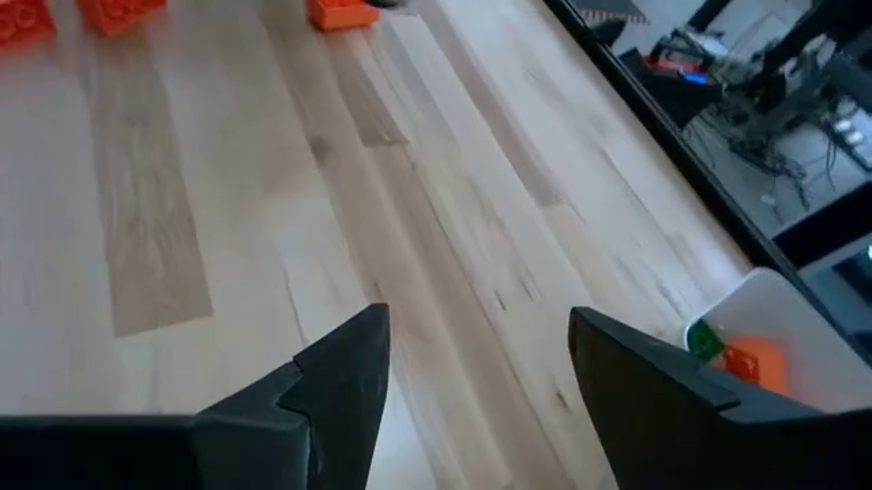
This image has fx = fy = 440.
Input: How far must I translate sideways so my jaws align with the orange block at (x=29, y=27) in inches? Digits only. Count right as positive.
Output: -11.5
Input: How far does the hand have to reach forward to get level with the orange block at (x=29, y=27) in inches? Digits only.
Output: 9.3
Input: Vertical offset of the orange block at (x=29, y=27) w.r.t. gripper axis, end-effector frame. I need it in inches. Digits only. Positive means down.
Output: -3.6
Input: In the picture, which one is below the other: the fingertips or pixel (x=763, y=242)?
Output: the fingertips
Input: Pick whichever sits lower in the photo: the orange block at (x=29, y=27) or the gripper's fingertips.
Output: the gripper's fingertips
